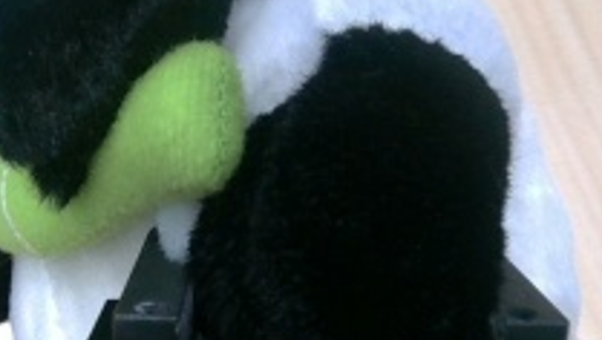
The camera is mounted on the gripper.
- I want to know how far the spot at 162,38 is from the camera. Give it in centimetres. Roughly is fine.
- 8 cm
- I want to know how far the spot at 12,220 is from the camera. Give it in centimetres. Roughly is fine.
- 10 cm
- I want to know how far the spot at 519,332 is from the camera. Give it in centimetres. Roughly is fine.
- 7 cm
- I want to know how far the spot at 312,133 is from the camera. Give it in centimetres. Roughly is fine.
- 8 cm
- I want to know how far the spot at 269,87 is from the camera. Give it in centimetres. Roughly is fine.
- 8 cm
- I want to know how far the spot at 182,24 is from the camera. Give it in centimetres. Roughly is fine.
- 8 cm
